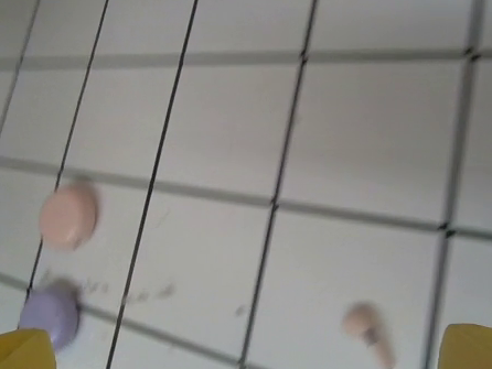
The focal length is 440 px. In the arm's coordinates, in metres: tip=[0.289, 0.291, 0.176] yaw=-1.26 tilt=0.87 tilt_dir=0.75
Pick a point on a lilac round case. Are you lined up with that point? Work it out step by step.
Lilac round case: pixel (51, 311)
Going straight down, the gripper lands at: (381, 330)
Gap right in the image ≈ -0.228 m
Gap up in the image ≈ 0.016 m
Image right, in the arm's axes = (cos(yaw), sin(yaw)) = (cos(-1.26), sin(-1.26)) = (0.306, -0.952)
Image up, in the arm's axes = (-sin(yaw), cos(yaw)) = (0.952, 0.306)
Move = gap right × image right + gap up × image up = -0.228 × (0.306, -0.952) + 0.016 × (0.952, 0.306) = (-0.055, 0.222) m
Goal = tip + move = (0.289, 0.291) + (-0.055, 0.222) = (0.234, 0.513) m
Distance to move = √((-0.055)² + 0.222²) = 0.229 m
Lined up (within 0.02 m)? 0.229 ≥ 0.02, so no
